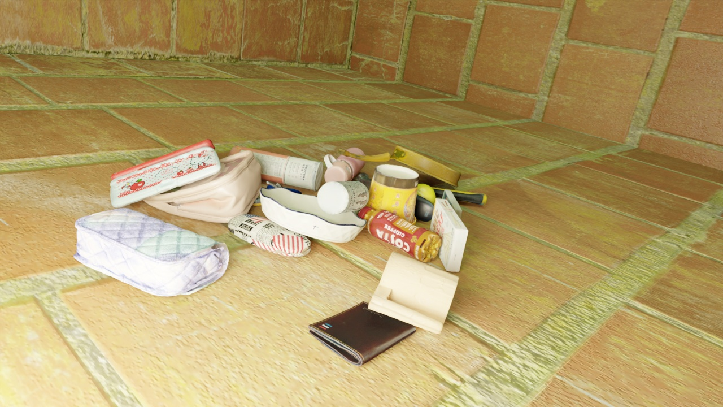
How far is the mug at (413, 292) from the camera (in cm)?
74.2
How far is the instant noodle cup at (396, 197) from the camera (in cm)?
109.0
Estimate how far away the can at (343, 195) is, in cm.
96.0
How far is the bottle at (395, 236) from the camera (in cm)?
99.2
